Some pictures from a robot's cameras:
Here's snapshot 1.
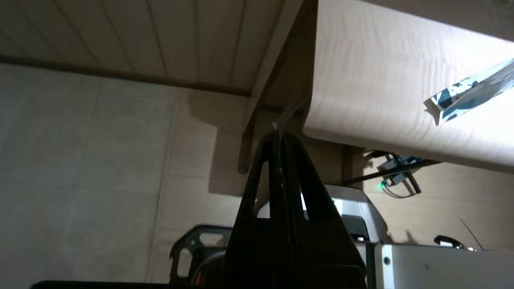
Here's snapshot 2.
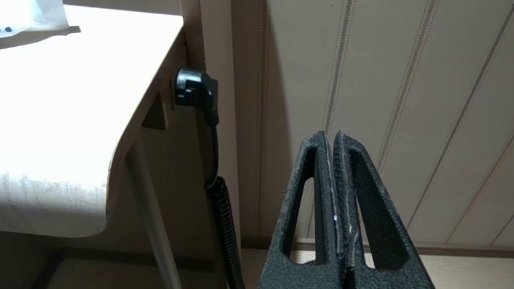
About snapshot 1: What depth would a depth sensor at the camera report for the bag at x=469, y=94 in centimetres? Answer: 36.7
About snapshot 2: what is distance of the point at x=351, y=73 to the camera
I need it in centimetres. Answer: 66.0
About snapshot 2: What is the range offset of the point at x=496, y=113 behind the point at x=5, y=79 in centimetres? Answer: 38.7
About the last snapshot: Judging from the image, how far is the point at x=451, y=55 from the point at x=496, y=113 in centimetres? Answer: 17.3
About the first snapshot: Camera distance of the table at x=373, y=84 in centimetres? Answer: 34.5
